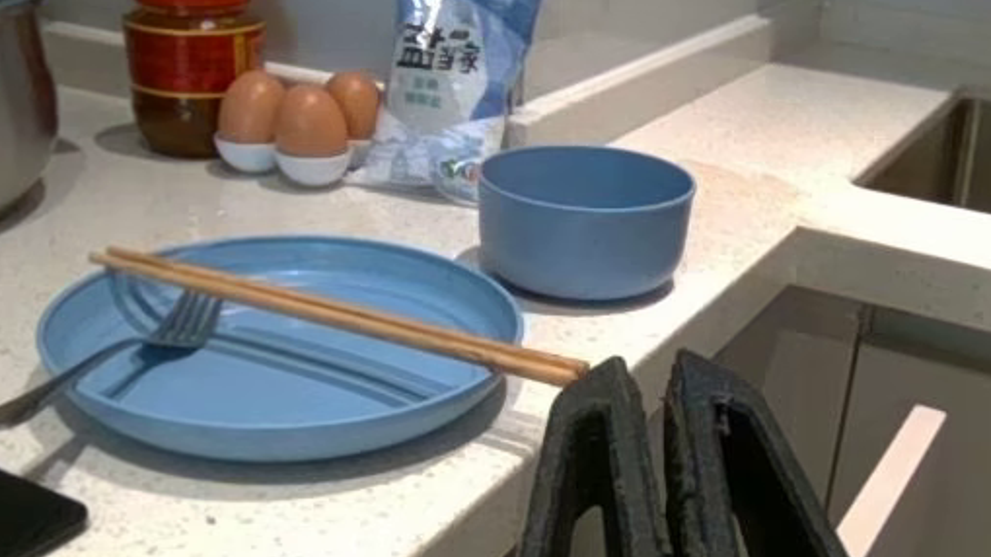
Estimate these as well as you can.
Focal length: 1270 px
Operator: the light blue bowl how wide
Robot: approximately 4.2 in
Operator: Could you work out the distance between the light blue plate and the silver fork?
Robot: approximately 1.9 in
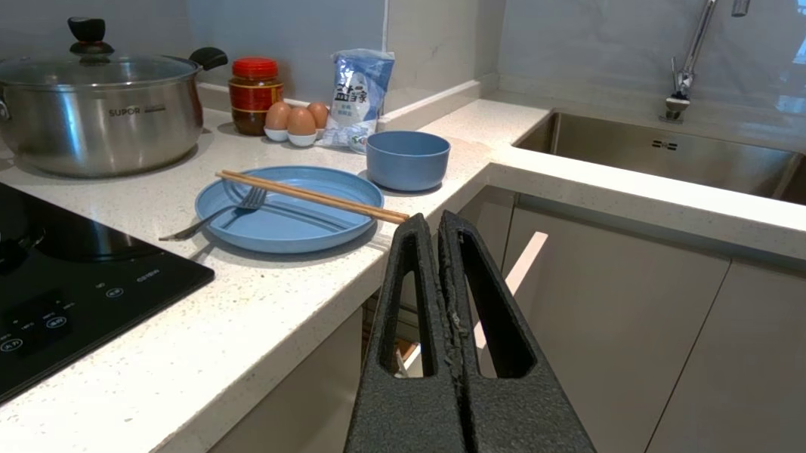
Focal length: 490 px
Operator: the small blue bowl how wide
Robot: approximately 4.1 in
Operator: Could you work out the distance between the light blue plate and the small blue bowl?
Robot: approximately 6.7 in
